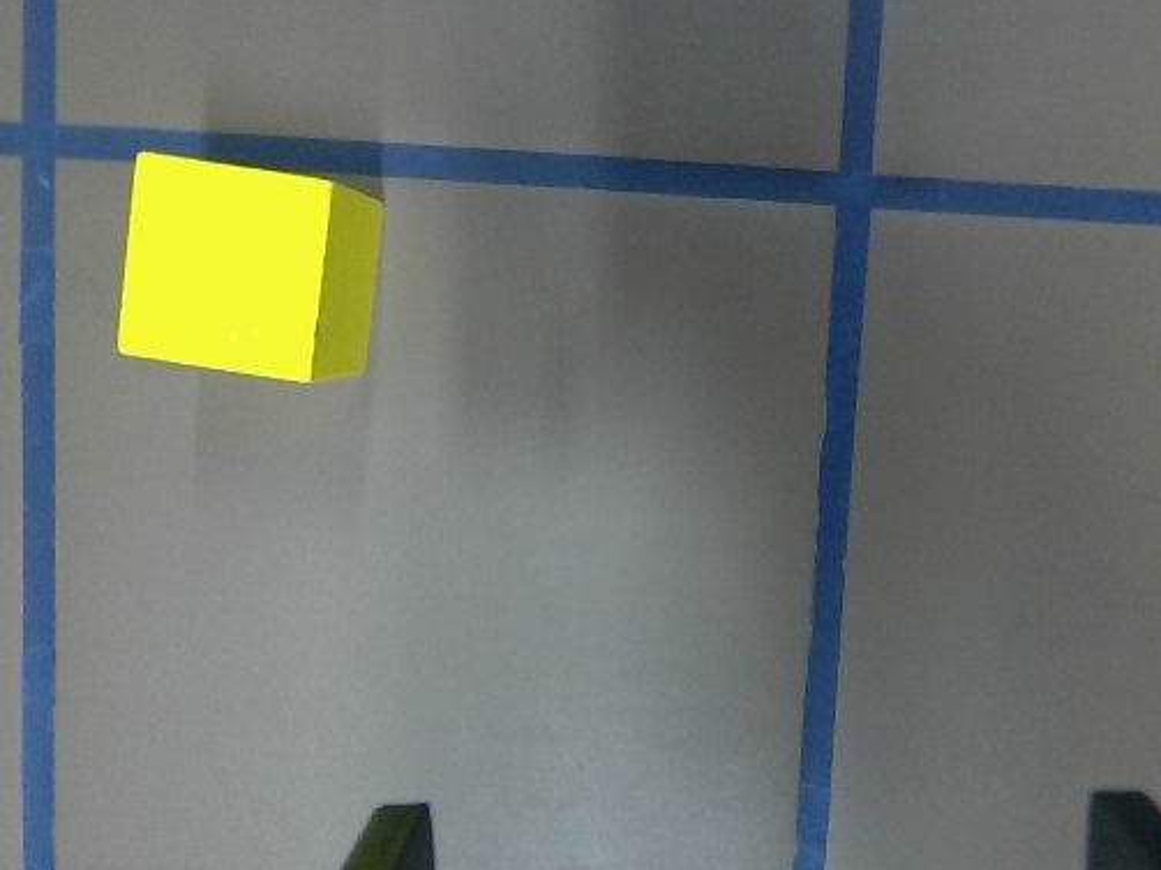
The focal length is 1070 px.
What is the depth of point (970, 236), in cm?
31.6
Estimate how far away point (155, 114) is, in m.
0.311
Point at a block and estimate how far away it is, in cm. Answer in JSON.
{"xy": [252, 261], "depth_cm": 26.7}
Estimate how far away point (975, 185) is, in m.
0.315
